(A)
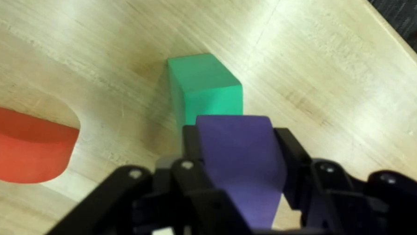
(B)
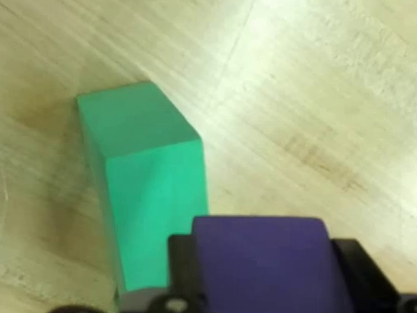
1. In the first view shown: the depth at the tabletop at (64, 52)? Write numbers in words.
Twenty-five centimetres
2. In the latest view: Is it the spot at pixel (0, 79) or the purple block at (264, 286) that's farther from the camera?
The spot at pixel (0, 79)
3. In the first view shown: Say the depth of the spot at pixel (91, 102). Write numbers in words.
Twenty-seven centimetres
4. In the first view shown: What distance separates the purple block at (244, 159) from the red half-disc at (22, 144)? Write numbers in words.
Seventeen centimetres
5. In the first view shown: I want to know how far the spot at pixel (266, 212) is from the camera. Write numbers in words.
Sixteen centimetres
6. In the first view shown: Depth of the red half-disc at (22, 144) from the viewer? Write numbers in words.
Twenty-three centimetres
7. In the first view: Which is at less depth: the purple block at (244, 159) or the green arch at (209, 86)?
The purple block
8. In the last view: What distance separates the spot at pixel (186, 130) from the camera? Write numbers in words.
Twenty-three centimetres
